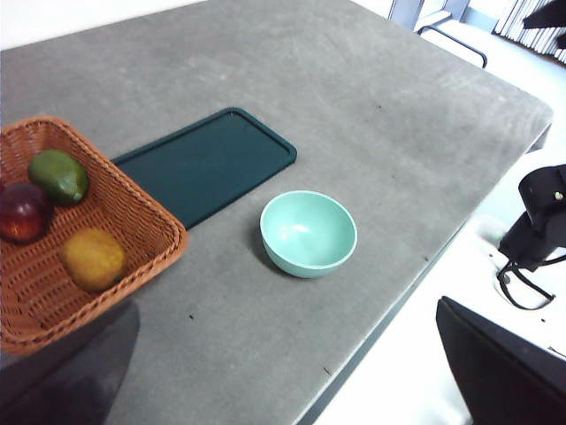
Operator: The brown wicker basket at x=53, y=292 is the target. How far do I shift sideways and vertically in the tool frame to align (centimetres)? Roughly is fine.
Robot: left by 25, down by 16
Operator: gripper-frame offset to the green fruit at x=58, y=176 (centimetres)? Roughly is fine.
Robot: left by 27, down by 5, forward by 35
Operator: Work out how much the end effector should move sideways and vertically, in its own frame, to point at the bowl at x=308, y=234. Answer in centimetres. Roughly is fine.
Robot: right by 2, down by 14
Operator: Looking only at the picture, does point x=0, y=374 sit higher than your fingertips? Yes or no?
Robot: No.
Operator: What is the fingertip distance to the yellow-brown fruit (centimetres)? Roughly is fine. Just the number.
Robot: 35
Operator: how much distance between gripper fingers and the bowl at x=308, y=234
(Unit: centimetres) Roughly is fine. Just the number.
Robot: 41
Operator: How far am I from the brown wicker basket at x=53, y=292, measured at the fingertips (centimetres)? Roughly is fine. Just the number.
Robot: 40
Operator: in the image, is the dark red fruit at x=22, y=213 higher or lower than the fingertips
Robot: Higher.
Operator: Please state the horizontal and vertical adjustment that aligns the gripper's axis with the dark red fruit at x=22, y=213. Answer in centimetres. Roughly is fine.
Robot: left by 28, down by 8
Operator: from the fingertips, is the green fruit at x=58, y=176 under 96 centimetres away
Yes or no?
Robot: Yes.
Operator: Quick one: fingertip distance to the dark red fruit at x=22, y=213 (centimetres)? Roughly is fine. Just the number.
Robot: 42
